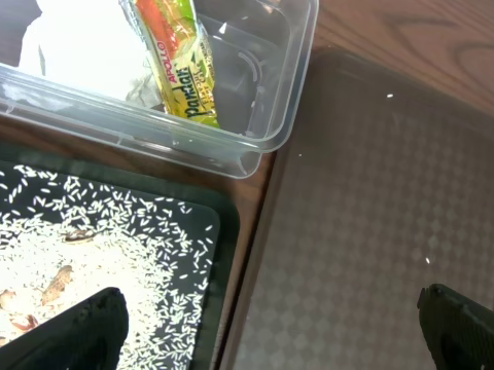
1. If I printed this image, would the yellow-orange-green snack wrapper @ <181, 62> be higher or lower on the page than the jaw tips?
Higher
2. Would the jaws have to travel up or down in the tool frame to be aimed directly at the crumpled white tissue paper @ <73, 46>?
Up
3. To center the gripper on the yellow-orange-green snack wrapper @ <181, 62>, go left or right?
Left
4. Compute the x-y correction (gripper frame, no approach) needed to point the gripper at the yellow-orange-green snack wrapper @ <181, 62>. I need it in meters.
0.073 m left, then 0.043 m up
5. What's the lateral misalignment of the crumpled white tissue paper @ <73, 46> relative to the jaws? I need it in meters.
0.160 m left
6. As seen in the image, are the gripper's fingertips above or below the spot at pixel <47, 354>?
Above
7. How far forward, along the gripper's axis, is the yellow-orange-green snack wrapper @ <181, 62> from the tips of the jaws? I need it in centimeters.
21.9 cm
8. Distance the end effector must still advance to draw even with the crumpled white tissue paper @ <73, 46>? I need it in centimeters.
21.9 cm
